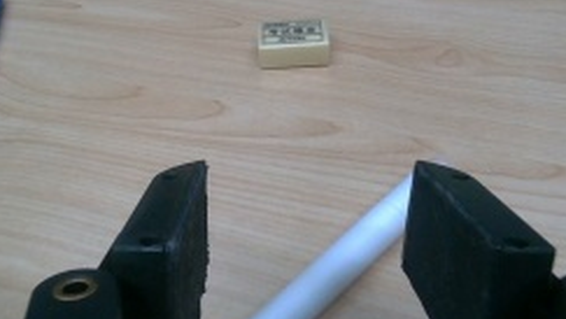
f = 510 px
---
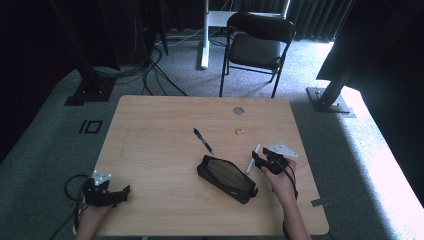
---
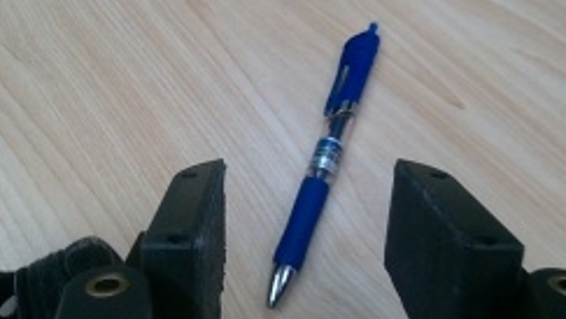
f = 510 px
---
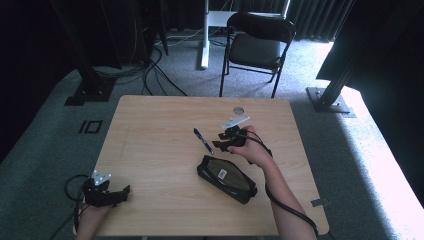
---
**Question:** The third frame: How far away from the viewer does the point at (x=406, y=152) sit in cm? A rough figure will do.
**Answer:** Roughly 22 centimetres from the viewpoint.

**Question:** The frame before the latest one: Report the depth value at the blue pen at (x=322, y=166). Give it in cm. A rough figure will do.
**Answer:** 21 centimetres from the camera.

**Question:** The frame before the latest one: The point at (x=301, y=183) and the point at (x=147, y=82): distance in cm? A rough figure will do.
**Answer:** Looks like 9 centimetres.

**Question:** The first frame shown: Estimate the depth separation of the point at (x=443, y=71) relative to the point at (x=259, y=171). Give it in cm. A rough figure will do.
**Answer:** 4 centimetres farther.

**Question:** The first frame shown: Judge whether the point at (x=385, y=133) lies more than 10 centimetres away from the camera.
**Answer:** Yes.

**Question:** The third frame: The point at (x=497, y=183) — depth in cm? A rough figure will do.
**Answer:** It's roughly 22 centimetres from the lens.

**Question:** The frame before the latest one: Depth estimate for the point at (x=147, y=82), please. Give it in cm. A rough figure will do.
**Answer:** Approximately 24 centimetres.

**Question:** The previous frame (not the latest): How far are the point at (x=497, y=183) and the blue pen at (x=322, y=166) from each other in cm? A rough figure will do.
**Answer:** 7 centimetres

